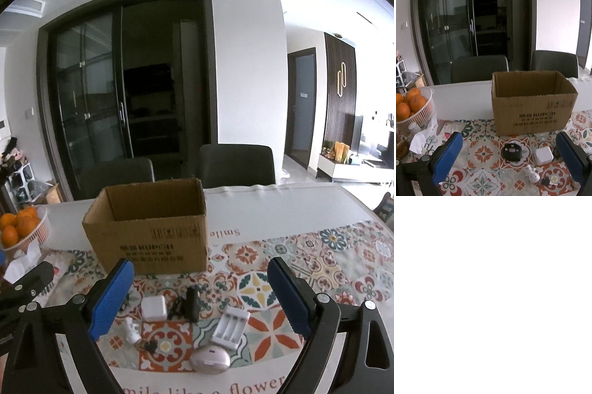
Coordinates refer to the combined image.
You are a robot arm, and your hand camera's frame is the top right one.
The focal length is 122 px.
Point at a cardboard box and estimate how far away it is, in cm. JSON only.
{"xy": [533, 116], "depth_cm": 32.4}
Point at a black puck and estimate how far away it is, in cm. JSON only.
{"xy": [511, 151], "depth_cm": 30.4}
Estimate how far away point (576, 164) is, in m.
0.067
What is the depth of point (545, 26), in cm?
120.6
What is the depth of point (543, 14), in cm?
111.4
